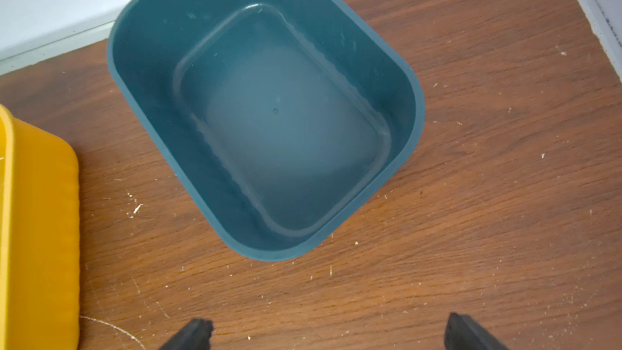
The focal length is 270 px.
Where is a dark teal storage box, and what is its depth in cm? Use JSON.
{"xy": [135, 66], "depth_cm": 23.6}
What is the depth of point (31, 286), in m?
0.198
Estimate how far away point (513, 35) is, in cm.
24.8
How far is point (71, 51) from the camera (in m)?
0.315
